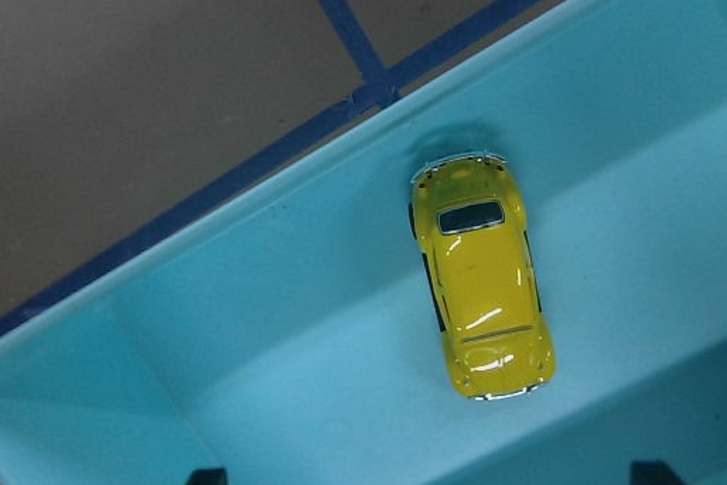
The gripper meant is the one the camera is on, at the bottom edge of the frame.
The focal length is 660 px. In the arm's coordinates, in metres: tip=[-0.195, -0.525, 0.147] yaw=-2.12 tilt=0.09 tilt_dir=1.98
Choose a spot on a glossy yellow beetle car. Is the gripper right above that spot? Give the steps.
Glossy yellow beetle car: pixel (466, 209)
Going straight down, the gripper lands at: (418, 310)
Gap right in the image ≈ 0.018 m
Gap up in the image ≈ 0.051 m
Image right, in the arm's axes = (cos(yaw), sin(yaw)) = (cos(-2.12), sin(-2.12)) = (-0.522, -0.853)
Image up, in the arm's axes = (-sin(yaw), cos(yaw)) = (0.853, -0.522)
Move = gap right × image right + gap up × image up = 0.018 × (-0.522, -0.853) + 0.051 × (0.853, -0.522) = (0.034, -0.042) m
Target = tip + move = (-0.195, -0.525) + (0.034, -0.042) = (-0.161, -0.567) m
Distance to move = √(0.034² + (-0.042)²) = 0.054 m
Lined up (within 0.02 m)? 0.054 ≥ 0.02, so no
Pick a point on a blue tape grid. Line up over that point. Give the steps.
Blue tape grid: pixel (381, 86)
Going straight down, the gripper lands at: (418, 310)
Gap right in the image ≈ -0.016 m
Gap up in the image ≈ 0.101 m
Image right, in the arm's axes = (cos(yaw), sin(yaw)) = (cos(-2.12), sin(-2.12)) = (-0.522, -0.853)
Image up, in the arm's axes = (-sin(yaw), cos(yaw)) = (0.853, -0.522)
Move = gap right × image right + gap up × image up = -0.016 × (-0.522, -0.853) + 0.101 × (0.853, -0.522) = (0.095, -0.039) m
Target = tip + move = (-0.195, -0.525) + (0.095, -0.039) = (-0.100, -0.564) m
Distance to move = √(0.095² + (-0.039)²) = 0.103 m
Lined up before the move (within 0.02 m)? 0.103 ≥ 0.02, so no
